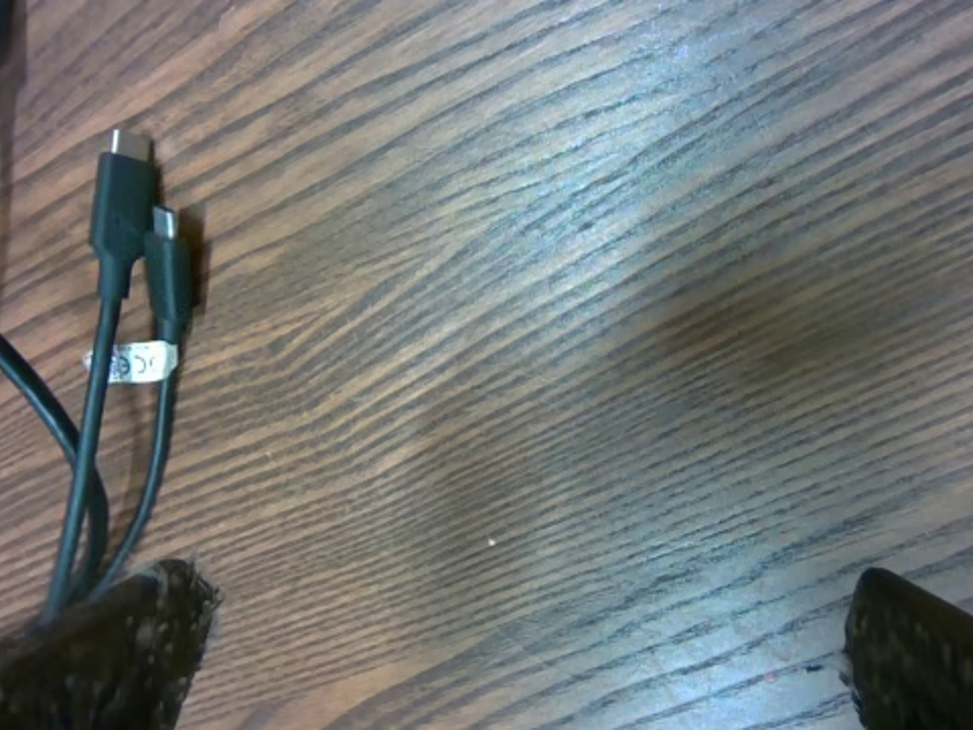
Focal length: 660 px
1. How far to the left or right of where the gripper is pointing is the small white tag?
Left 10.4 centimetres.
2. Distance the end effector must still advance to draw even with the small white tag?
~8.4 centimetres.
